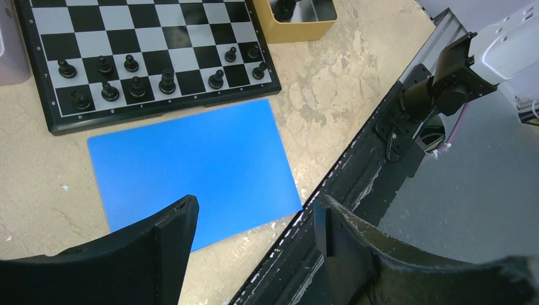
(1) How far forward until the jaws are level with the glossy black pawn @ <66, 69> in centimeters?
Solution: Approx. 18.1 cm
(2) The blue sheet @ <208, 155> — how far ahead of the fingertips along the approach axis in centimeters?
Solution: Approx. 15.1 cm
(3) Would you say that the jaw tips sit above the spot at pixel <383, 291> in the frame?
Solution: Yes
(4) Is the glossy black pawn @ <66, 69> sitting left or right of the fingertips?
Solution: Left
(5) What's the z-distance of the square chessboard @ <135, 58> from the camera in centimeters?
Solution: Approx. 32.5 cm
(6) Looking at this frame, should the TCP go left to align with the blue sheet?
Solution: Yes
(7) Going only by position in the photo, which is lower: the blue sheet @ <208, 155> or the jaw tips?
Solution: The jaw tips
